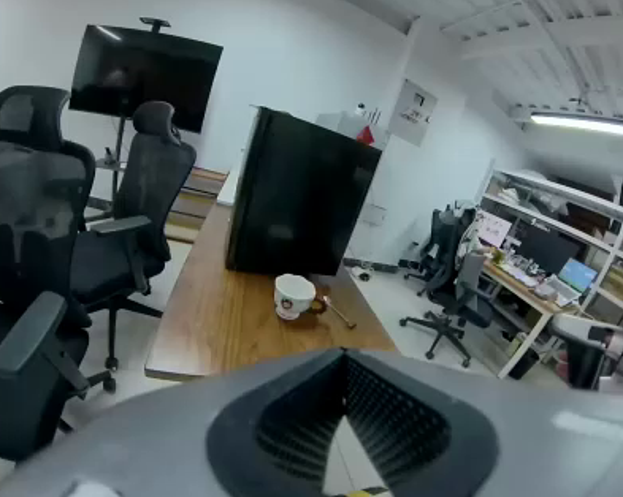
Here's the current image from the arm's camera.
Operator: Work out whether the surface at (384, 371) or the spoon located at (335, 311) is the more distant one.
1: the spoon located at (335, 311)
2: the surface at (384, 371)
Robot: 1
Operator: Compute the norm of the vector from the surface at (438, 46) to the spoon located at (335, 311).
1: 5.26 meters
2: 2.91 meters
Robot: 2
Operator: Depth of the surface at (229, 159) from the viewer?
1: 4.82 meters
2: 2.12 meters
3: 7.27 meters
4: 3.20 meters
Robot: 2
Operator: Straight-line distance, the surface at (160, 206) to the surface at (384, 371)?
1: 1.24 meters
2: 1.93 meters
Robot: 1
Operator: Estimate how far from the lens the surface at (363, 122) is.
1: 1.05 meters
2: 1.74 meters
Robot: 2
